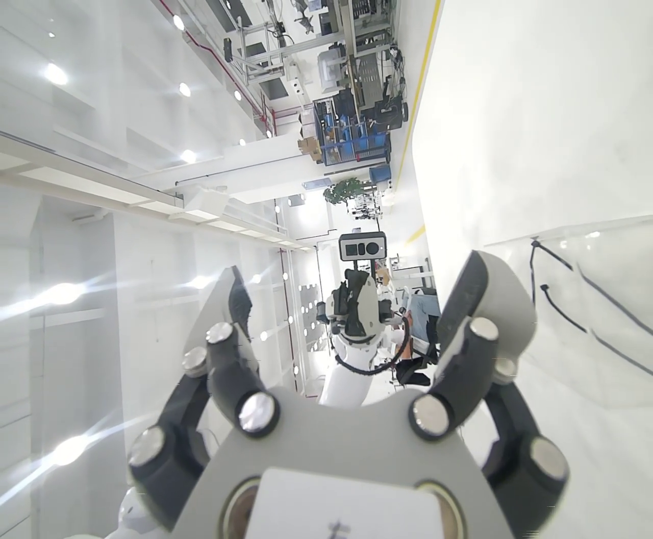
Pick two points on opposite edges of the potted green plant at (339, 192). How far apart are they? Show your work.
Actual span: about 105.4 cm
Opposite edges: (325, 198), (361, 184)
Span in pixels = sqrt((361 - 325)^2 + (198 - 184)^2) = 39 px
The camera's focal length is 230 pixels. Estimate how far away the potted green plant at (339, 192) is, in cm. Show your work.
Depth = focal length * actual span / span in pixels = 230 * 105.4 / 39 = 621.6 cm
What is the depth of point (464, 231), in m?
0.345
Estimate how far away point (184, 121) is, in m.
4.528
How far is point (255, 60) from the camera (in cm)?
361.1
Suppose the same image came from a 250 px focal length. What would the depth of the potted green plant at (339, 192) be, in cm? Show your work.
Depth = focal length * actual span / span in pixels = 250 * 105.4 / 39 = 675.6 cm
